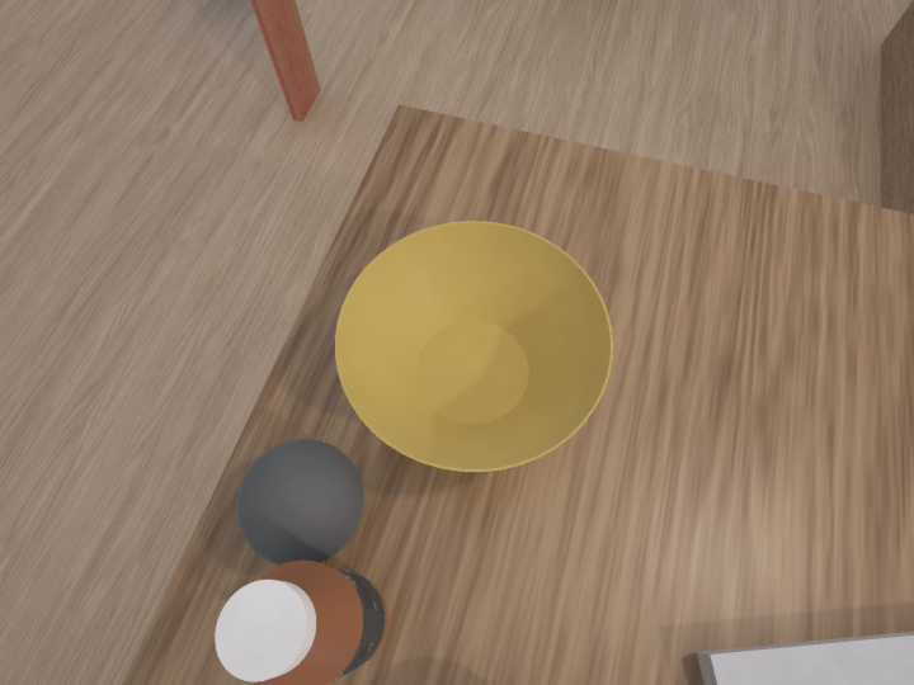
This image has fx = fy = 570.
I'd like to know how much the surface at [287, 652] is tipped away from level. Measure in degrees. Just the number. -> 1
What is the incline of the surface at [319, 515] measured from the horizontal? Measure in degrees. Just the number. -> 38
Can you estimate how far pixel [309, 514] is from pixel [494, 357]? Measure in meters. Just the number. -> 0.153
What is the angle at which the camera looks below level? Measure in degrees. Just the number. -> 65
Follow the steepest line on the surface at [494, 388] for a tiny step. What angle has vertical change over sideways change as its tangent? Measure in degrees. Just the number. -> 0
